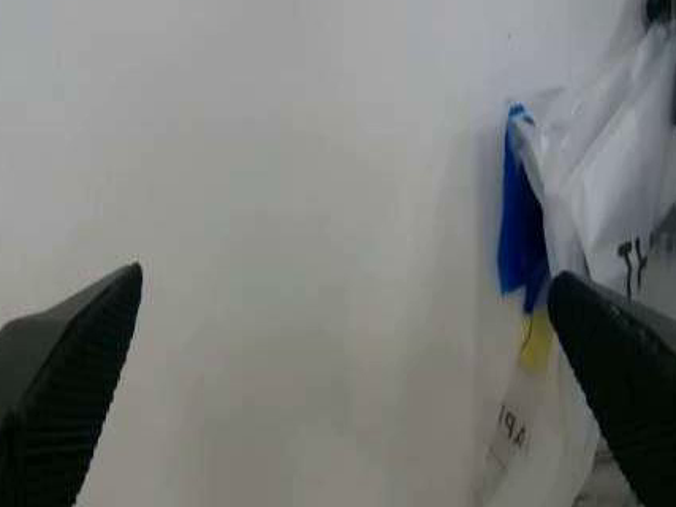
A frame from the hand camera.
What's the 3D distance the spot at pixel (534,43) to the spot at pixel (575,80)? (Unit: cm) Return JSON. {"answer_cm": 4.2}
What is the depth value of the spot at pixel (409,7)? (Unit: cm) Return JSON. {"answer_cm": 39.0}
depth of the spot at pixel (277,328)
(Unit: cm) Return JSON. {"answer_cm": 42.1}
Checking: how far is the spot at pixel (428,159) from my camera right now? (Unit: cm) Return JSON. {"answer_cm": 41.5}
